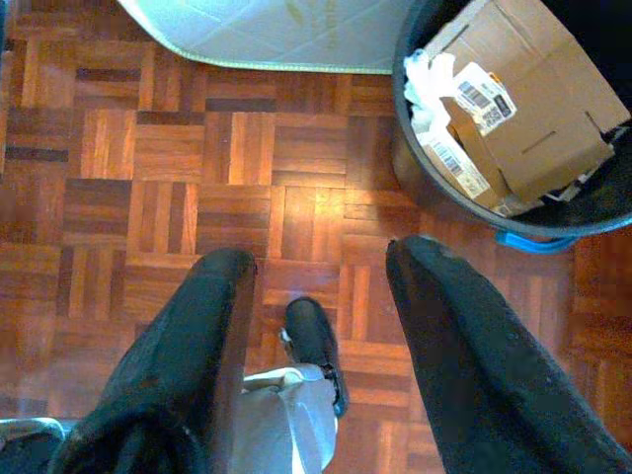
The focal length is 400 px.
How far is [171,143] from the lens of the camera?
678 millimetres

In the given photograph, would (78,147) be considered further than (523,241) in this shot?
Yes

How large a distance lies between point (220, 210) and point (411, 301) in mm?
611

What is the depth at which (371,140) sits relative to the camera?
0.65 meters

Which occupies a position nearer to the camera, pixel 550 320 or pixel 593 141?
pixel 593 141

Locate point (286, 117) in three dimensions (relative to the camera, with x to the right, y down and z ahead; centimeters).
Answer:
(-4.9, -19.2, 66.3)

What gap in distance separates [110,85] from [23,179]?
225mm

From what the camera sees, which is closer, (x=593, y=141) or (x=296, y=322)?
(x=593, y=141)

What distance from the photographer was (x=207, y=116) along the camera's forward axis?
673mm

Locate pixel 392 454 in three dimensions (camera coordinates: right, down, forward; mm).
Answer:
(123, 359, 644)

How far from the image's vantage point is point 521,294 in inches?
25.09

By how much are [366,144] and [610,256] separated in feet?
1.39

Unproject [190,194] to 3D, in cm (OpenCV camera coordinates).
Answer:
(-21.3, -6.5, 67.4)

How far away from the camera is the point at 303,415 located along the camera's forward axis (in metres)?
0.29

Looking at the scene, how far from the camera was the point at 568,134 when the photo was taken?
436 millimetres

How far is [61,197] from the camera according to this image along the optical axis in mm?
691

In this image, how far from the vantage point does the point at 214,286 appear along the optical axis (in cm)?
7.4

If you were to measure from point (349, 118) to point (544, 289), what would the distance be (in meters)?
0.42

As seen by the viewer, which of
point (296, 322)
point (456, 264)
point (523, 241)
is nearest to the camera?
point (456, 264)

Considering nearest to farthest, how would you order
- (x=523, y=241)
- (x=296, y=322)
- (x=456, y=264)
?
(x=456, y=264), (x=523, y=241), (x=296, y=322)

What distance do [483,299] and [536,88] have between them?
1.547 feet

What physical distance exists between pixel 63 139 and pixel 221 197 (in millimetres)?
300

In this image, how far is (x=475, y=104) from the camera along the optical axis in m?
0.50
